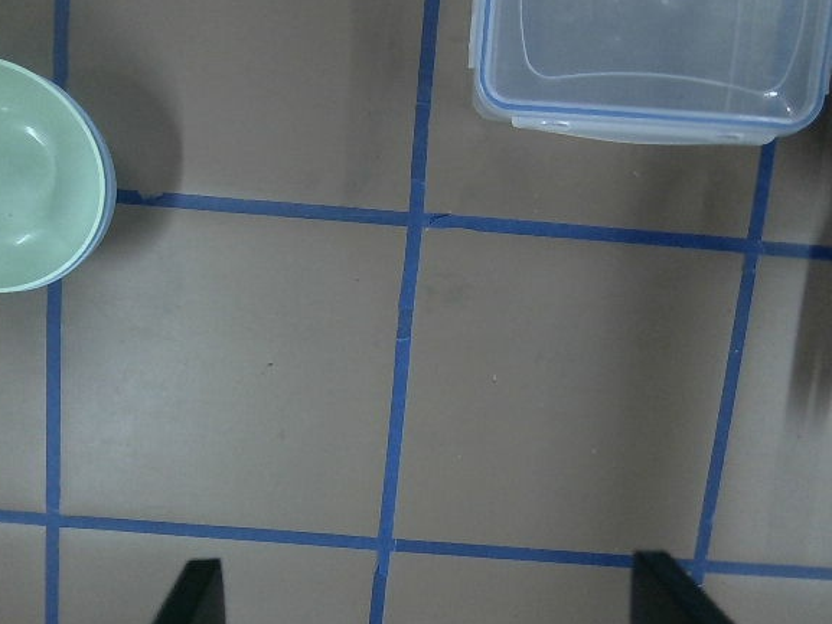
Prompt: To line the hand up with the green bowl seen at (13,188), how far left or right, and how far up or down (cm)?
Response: Left 25.3 centimeters, then up 11.9 centimeters.

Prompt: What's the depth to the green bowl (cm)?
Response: 44.7 centimeters.

